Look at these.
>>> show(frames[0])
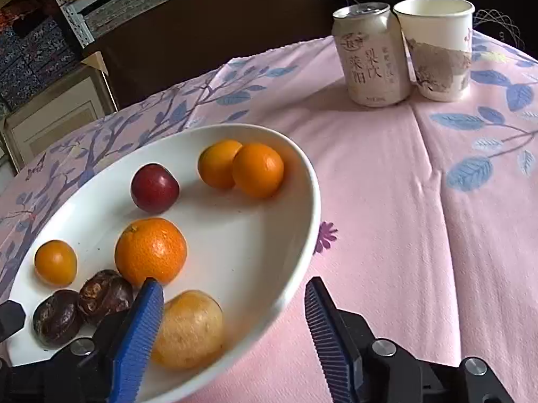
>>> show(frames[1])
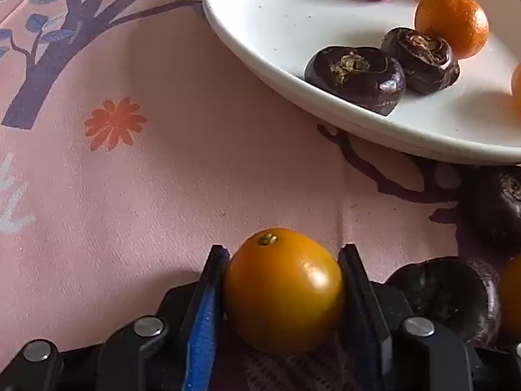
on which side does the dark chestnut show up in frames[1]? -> Right.
